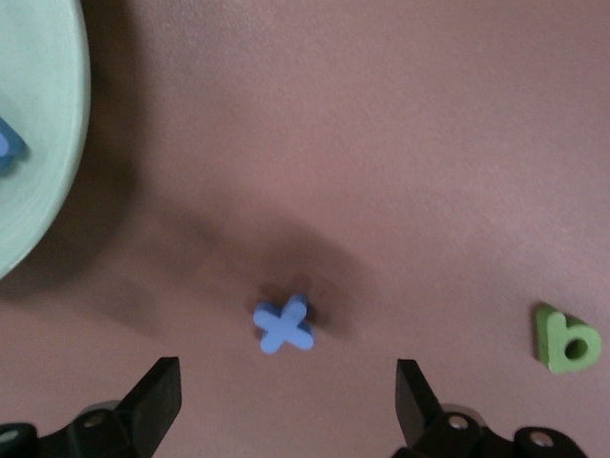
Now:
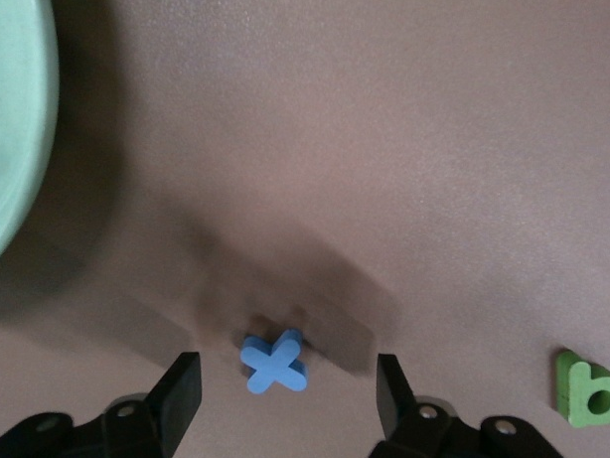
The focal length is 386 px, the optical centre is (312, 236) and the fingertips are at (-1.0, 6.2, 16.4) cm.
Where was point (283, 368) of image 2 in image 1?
[292, 329]
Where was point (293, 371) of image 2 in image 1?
[301, 331]
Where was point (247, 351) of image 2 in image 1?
[259, 315]
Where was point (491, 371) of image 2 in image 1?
[478, 326]
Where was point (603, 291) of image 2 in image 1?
[574, 249]
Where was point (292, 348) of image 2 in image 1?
[299, 310]
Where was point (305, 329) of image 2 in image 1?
[310, 293]
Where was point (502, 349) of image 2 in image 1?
[487, 305]
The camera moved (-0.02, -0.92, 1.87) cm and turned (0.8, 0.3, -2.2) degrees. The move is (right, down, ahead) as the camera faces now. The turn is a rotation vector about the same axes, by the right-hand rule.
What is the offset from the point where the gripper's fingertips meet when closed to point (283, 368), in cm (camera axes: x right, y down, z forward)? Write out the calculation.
Same point in image 1: (292, 329)
Lens distortion: small
Corrected for the turn = (292, 329) rotated by (-0.8, -0.3, 2.2) degrees = (286, 334)
Disparity in y = 334 − 368 = -34 px
Pixels from centre = 334 − 236 = 98 px
Depth = (focal length × move down − pixels from centre × move ahead) ÷ disparity = (386 × (-0.92) − 98 × 1.87) ÷ (-34) = (-355.12 − 183.26) ÷ (-34) = -538.38 ÷ (-34) = 15.8 cm
Right of the camera = (x − centre x) × depth ÷ focal length = (283 − 312) × 15.8 ÷ 386 = -1.2 cm
Down from the camera = (y − centre y) × depth ÷ focal length = (368 − 236) × 15.8 ÷ 386 = 5.4 cm
Offset = (right, down, depth) − fingertips = (-1.2, 5.4, 15.8) − (-1.0, 6.2, 16.4) = (-0.2, -0.8, -0.6) cm
Would the fingertips close on that exact spot? yes
